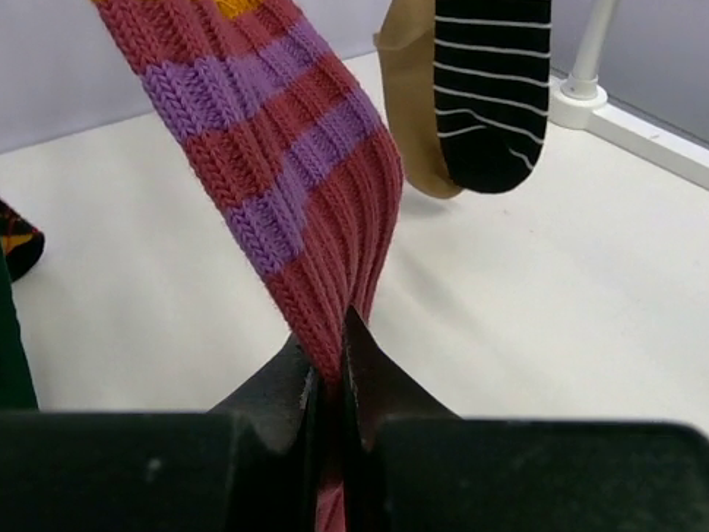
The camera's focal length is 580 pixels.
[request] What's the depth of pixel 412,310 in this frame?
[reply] 38.3 cm.
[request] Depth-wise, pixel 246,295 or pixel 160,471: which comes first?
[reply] Pixel 160,471.
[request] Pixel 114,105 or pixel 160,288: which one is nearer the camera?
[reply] Pixel 160,288.
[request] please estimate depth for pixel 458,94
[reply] 28.2 cm.
